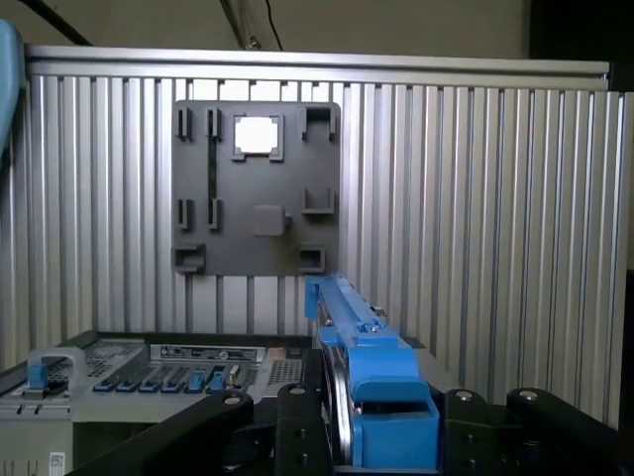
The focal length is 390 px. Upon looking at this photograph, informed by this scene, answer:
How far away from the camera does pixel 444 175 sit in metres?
0.504

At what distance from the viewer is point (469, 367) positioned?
0.513m

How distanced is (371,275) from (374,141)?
17.1 cm

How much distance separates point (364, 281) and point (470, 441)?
1.348 ft

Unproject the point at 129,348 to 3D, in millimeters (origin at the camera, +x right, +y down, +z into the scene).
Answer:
(-224, 126, 467)

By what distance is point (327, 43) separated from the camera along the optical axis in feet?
4.167

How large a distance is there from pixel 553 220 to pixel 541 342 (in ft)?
0.532

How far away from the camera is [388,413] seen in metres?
0.111

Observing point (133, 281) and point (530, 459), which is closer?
point (530, 459)

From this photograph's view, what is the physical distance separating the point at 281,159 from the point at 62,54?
0.299m

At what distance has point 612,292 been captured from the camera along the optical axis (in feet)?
1.693

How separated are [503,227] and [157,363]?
467 millimetres

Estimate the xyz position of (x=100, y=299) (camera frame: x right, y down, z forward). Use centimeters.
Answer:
(-26.9, 7.0, 48.6)

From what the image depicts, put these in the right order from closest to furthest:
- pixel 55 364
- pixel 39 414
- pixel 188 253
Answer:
pixel 39 414, pixel 55 364, pixel 188 253

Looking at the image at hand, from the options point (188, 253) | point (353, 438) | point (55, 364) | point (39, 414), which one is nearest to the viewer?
point (353, 438)

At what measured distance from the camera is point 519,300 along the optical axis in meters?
0.512

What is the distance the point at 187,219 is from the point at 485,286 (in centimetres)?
38.6

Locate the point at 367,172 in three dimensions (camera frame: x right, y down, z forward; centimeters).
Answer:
(6.4, -9.1, 49.9)

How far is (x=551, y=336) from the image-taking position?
1.696 ft

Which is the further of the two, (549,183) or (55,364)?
(549,183)

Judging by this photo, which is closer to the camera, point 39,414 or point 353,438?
point 353,438

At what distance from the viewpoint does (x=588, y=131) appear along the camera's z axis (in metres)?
0.510

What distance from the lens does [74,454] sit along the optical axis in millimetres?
337
